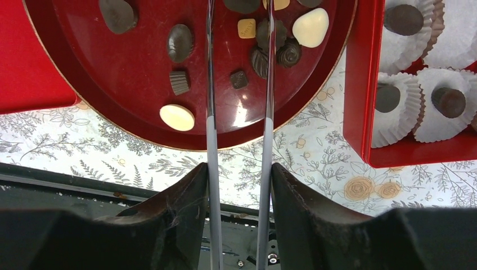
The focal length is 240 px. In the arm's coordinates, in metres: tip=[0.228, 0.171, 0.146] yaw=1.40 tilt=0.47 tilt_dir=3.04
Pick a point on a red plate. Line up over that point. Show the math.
Red plate: pixel (115, 67)
Where the gripper would land: (245, 105)
Error right in the image ~ -0.143 m
Error up in the image ~ 0.044 m
Image right, in the arm's axes = (cos(yaw), sin(yaw)) = (cos(1.40), sin(1.40)) = (0.170, 0.985)
Image up, in the arm's axes = (-sin(yaw), cos(yaw)) = (-0.985, 0.170)
Move = error right * image right + error up * image up = -0.143 * (0.170, 0.985) + 0.044 * (-0.985, 0.170) = (-0.068, -0.133) m
Goal = tip + move = (0.228, 0.171) + (-0.068, -0.133) = (0.160, 0.038) m
Distance to move = sqrt((-0.068)**2 + (-0.133)**2) = 0.149 m
Lined up before moving (within 0.02 m)? 0.149 >= 0.02, so no
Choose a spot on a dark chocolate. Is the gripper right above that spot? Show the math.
Dark chocolate: pixel (448, 98)
Where the gripper would land: (245, 105)
Error right in the image ~ 0.212 m
Error up in the image ~ 0.012 m
Image right, in the arm's axes = (cos(yaw), sin(yaw)) = (cos(1.40), sin(1.40)) = (0.170, 0.985)
Image up, in the arm's axes = (-sin(yaw), cos(yaw)) = (-0.985, 0.170)
Move = error right * image right + error up * image up = 0.212 * (0.170, 0.985) + 0.012 * (-0.985, 0.170) = (0.024, 0.211) m
Goal = tip + move = (0.228, 0.171) + (0.024, 0.211) = (0.252, 0.382) m
Distance to move = sqrt(0.024**2 + 0.211**2) = 0.212 m
Lined up (within 0.02 m)? 0.212 >= 0.02, so no
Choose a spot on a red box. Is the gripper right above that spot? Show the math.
Red box: pixel (406, 153)
Where the gripper would land: (245, 105)
Error right in the image ~ 0.171 m
Error up in the image ~ -0.042 m
Image right, in the arm's axes = (cos(yaw), sin(yaw)) = (cos(1.40), sin(1.40)) = (0.170, 0.985)
Image up, in the arm's axes = (-sin(yaw), cos(yaw)) = (-0.985, 0.170)
Move = error right * image right + error up * image up = 0.171 * (0.170, 0.985) + (-0.042) * (-0.985, 0.170) = (0.070, 0.161) m
Goal = tip + move = (0.228, 0.171) + (0.070, 0.161) = (0.298, 0.332) m
Distance to move = sqrt(0.070**2 + 0.161**2) = 0.176 m
Lined up (within 0.02 m)? 0.176 >= 0.02, so no
